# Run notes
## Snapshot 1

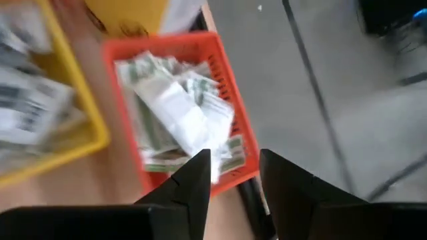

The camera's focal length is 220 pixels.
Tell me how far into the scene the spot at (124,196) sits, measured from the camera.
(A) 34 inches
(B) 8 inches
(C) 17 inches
(B)
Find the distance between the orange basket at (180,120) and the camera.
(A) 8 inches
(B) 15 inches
(A)
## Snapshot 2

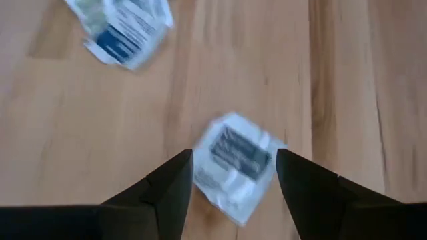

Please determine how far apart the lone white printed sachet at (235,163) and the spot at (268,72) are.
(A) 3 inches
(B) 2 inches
(A)
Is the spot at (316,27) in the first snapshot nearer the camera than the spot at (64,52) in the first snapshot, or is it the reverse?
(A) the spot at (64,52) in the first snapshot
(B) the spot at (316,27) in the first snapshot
(A)
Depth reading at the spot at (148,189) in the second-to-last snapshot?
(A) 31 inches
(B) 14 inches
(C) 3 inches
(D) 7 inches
(D)
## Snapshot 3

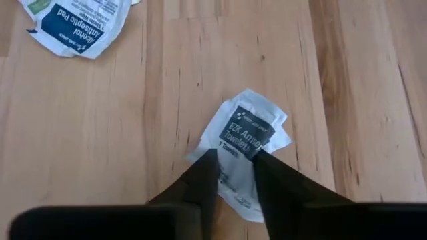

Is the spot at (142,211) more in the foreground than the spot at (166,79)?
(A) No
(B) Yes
(B)
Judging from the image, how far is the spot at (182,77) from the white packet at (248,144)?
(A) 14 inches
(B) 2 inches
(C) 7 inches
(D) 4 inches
(B)
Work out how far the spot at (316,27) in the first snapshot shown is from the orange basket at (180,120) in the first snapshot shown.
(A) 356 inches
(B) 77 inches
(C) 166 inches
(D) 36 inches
(B)
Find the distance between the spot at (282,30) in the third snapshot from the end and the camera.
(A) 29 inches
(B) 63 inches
(B)
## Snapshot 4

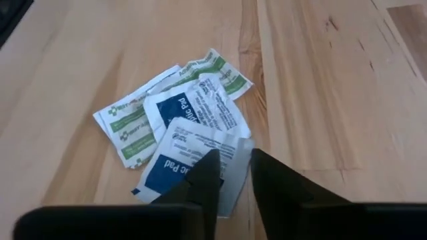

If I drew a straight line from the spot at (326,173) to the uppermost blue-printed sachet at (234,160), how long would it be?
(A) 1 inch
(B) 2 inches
(B)
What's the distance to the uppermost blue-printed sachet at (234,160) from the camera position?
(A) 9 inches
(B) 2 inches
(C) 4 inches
(C)
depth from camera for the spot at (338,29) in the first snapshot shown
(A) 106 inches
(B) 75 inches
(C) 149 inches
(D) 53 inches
(B)
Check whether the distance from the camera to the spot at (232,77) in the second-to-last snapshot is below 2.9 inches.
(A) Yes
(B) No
(B)
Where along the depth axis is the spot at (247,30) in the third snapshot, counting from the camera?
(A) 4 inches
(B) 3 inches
(A)
